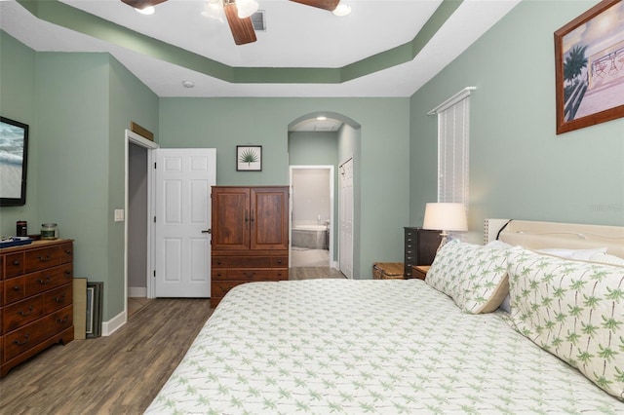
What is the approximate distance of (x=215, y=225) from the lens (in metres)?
3.67

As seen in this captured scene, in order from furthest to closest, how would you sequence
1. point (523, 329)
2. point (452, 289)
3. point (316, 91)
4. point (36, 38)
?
point (316, 91) → point (36, 38) → point (452, 289) → point (523, 329)

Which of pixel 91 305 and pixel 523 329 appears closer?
pixel 523 329

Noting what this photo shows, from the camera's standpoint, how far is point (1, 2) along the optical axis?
7.23 feet

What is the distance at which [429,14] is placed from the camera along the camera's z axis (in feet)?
8.64

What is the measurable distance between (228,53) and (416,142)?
8.45 feet

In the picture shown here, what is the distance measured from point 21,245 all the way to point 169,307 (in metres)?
1.78

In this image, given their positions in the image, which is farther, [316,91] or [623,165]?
[316,91]

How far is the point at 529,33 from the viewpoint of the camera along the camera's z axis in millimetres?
2059

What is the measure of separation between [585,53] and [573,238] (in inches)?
40.0

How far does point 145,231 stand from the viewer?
4.16 metres

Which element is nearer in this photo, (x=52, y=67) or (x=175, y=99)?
(x=52, y=67)

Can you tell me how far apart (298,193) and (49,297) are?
7055mm

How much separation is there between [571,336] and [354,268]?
350 centimetres

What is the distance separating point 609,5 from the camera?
4.96ft

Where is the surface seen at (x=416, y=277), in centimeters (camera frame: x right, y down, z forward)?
(100, 67, 286)

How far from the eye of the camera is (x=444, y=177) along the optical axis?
10.8ft

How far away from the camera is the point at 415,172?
13.3ft

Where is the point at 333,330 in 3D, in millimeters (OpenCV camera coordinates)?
(101, 567, 1376)

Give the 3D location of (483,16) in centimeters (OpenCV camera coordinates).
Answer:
(134, -150, 234)

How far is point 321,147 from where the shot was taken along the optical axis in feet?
20.9

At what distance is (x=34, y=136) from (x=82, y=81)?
69 cm

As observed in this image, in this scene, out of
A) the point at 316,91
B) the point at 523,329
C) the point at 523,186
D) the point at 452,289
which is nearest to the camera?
the point at 523,329
